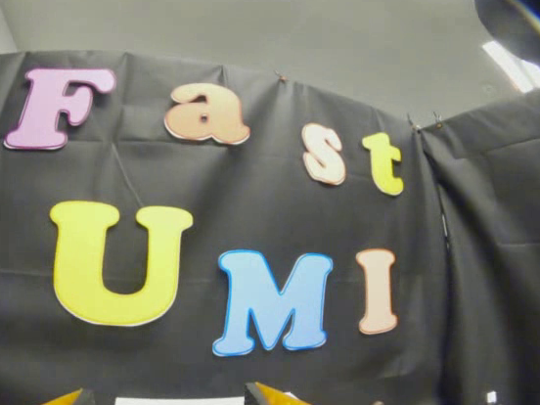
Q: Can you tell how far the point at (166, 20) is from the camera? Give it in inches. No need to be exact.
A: It's roughly 69 inches from the lens.
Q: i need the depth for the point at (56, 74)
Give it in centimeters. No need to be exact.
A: Roughly 72 centimeters.
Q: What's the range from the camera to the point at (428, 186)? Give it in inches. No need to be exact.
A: Around 49 inches.
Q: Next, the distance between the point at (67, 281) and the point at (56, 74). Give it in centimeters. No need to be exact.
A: Around 71 centimeters.
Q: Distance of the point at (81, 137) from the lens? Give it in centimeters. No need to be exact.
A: Depth: 70 centimeters.
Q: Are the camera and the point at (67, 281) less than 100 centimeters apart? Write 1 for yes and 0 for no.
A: 1
